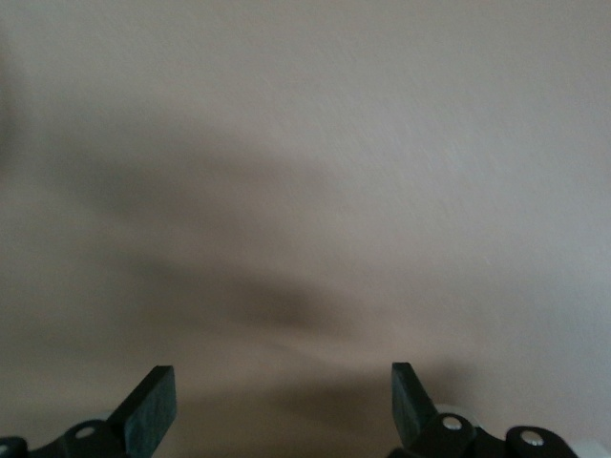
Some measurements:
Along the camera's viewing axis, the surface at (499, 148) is 19.3 cm out.
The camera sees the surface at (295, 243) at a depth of 19.9 cm.
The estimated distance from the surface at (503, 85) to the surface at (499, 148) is 3.1 cm.
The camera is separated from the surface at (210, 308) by 20.5 cm.
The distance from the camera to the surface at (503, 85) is 18.6 cm.
